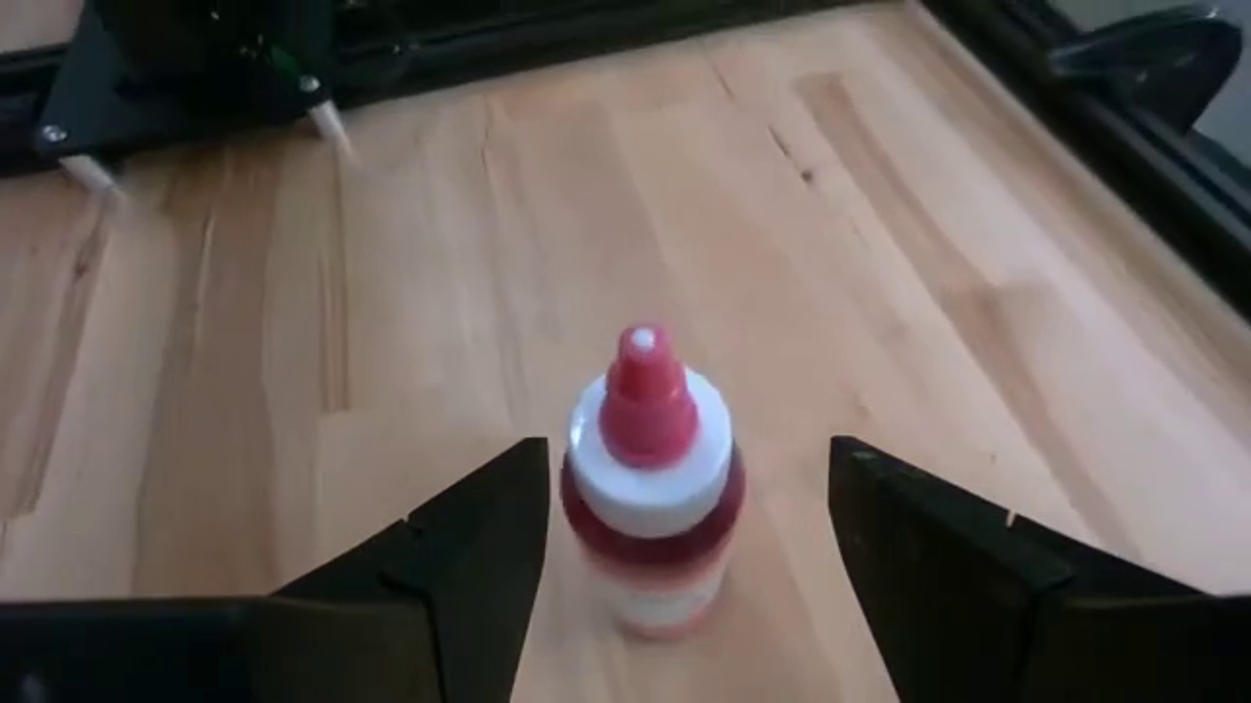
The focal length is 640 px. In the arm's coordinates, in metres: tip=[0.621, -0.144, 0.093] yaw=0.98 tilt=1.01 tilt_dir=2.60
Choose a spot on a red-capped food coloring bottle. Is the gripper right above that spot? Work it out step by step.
Red-capped food coloring bottle: at (653, 481)
Going straight down, the gripper lands at: (697, 460)
Gap right in the image ≈ -0.007 m
Gap up in the image ≈ -0.009 m
Image right, in the arm's axes = (cos(yaw), sin(yaw)) = (cos(0.98), sin(0.98)) = (0.557, 0.830)
Image up, in the arm's axes = (-sin(yaw), cos(yaw)) = (-0.830, 0.557)
Move = gap right × image right + gap up × image up = -0.007 × (0.557, 0.830) + (-0.009) × (-0.830, 0.557) = (0.004, -0.011) m
Goal = tip + move = (0.621, -0.144) + (0.004, -0.011) = (0.625, -0.155) m
Distance to move = √(0.004² + (-0.011)²) = 0.012 m
Lined up (within 0.02 m)? 0.012 < 0.02, so yes
